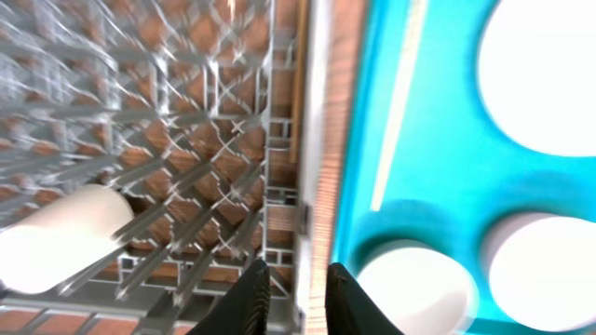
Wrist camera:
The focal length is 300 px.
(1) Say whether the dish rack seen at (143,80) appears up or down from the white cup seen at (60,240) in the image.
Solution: up
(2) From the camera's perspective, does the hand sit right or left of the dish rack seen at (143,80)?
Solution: right
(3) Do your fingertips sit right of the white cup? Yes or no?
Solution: Yes
